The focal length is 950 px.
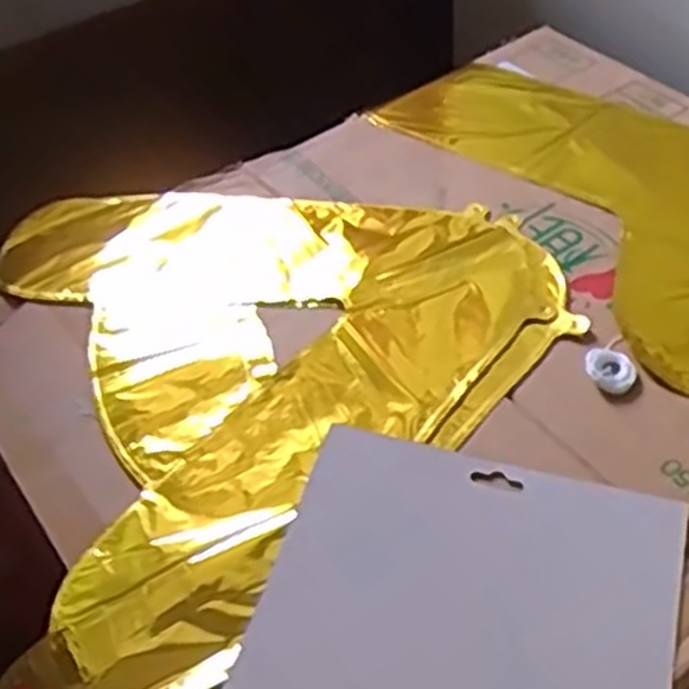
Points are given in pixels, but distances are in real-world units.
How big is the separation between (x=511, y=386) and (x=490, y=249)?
4.72 inches

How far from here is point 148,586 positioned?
1.623 feet

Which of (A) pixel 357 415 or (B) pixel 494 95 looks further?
(B) pixel 494 95

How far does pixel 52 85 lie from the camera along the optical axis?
43.55 inches

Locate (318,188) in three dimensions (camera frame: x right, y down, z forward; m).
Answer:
(-0.020, -0.119, 0.721)

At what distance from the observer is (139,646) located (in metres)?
0.475

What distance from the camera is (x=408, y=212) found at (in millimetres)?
689

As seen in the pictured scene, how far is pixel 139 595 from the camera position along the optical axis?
1.614ft

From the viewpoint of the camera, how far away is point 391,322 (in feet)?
1.997

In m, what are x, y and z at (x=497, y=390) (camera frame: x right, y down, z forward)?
(0.091, 0.027, 0.563)

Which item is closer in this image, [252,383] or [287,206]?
[252,383]

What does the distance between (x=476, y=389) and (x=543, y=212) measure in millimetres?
181

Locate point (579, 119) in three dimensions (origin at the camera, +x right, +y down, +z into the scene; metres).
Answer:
(0.192, -0.184, 0.766)

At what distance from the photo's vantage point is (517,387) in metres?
0.564

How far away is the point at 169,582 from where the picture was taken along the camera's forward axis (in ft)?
1.625

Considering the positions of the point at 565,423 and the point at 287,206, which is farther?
the point at 287,206

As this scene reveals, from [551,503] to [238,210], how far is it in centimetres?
32.2

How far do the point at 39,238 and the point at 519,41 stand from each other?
46.8cm

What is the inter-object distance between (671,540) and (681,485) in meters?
0.038

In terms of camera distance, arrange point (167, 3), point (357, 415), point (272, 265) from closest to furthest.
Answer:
point (357, 415) → point (272, 265) → point (167, 3)

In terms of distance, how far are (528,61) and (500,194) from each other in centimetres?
21.8

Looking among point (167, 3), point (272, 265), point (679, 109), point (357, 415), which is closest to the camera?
point (357, 415)

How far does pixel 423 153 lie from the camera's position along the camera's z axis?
74.2cm
